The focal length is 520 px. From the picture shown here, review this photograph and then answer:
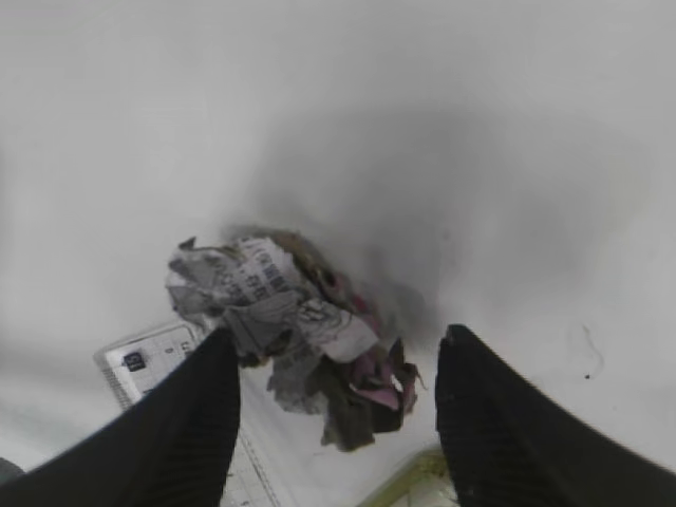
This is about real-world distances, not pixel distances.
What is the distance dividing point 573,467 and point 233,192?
88 millimetres

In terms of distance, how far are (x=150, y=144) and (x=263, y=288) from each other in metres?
0.04

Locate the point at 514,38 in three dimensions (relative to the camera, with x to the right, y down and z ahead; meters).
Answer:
(0.037, -0.041, 0.111)

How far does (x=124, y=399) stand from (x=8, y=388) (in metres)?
0.03

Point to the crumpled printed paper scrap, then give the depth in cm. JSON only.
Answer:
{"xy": [290, 329], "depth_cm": 12.2}

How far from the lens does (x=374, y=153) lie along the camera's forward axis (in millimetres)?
120

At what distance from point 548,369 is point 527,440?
0.07 meters

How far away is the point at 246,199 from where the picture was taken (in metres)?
0.12

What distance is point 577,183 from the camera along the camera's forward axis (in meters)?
0.12

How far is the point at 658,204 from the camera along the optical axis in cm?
12.3

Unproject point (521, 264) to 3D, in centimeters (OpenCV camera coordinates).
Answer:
(4.5, 0.8, 12.9)

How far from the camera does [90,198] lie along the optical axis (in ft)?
0.41

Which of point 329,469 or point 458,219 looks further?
point 329,469

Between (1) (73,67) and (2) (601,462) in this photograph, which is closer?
(2) (601,462)

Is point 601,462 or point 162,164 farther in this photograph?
point 162,164

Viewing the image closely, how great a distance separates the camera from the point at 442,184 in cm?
12.2

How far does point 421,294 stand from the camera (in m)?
0.13

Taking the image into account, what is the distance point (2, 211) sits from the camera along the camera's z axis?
126 mm
